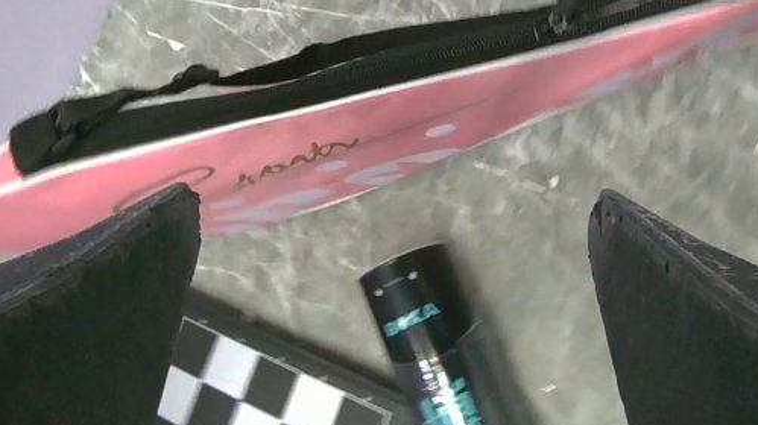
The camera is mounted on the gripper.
If the gripper stays where it is, which is closer to its fingertips, the chessboard seen at (296, 422) or the bag seen at (345, 116)?
1) the chessboard 2) the bag
-> 2) the bag
For the zip slider seen at (564, 12) to reach the chessboard seen at (296, 422), which vertical direction in the image does it need to move?
1) down 2) up
-> 1) down
which way from the jaws is the zip slider seen at (564, 12) in the image, right or left?
1) left 2) right
-> 2) right
The zip slider seen at (564, 12) is staying where it is; to get the chessboard seen at (296, 422) there, must it go farther from the camera or closer to it?
1) closer 2) farther
-> 1) closer
